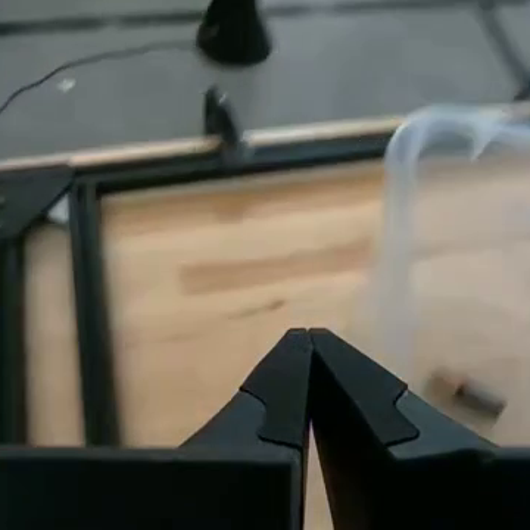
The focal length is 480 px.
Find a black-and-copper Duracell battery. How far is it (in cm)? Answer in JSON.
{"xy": [474, 396], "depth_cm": 33.2}
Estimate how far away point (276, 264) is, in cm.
36.2
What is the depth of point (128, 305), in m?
0.337
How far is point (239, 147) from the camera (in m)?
0.374
